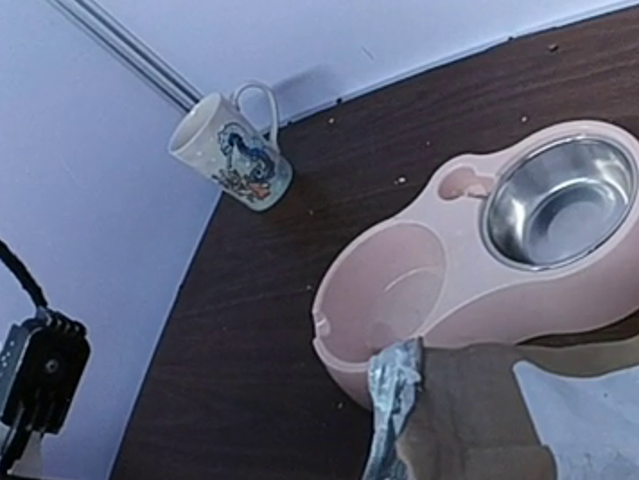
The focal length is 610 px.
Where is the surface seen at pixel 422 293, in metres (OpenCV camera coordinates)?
(0.085, 0.044, 0.494)

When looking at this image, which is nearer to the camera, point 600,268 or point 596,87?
point 600,268

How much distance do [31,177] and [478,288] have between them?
2.047ft

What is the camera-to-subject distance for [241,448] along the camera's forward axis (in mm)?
551

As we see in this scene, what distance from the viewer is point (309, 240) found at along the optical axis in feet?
2.185

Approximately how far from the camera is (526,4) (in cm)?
60.7

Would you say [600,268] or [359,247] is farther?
[359,247]

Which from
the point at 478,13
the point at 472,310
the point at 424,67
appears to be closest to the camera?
the point at 472,310

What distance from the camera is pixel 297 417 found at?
52.1 cm

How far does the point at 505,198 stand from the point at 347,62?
0.411 meters

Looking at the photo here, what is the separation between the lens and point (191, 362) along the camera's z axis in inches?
27.47

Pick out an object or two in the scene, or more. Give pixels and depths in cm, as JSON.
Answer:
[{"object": "pink bowl", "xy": [625, 272], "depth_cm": 34.1}]

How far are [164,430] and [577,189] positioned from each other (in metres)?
0.510

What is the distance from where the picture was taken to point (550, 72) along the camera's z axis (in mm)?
547

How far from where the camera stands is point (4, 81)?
2.439ft

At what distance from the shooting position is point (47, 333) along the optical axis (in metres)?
0.249

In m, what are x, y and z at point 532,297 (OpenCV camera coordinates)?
(0.135, 0.036, 0.371)

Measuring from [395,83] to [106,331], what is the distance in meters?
0.499
